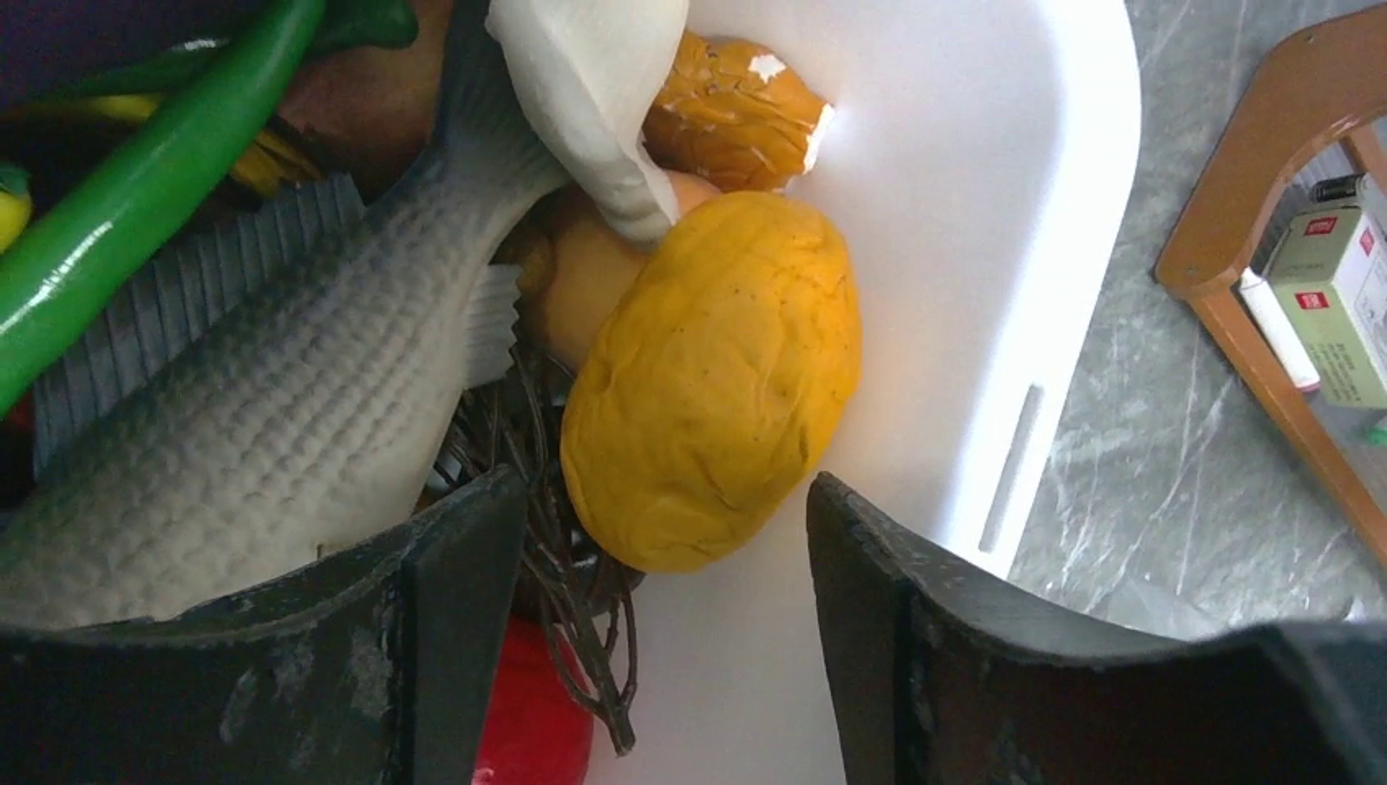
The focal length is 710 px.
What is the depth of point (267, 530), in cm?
13.0
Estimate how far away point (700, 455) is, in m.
0.139
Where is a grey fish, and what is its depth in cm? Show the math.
Location: (257, 462)
Edge pixels: (238, 306), (427, 471)
Size in the image = sqrt((427 - 238)^2 + (471 - 306)^2) = 251 px
True size ≈ 4.8 cm
Depth = focal length * true size / size in the image = 710 * 4.8 / 251 = 13.6 cm
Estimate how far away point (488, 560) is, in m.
0.123
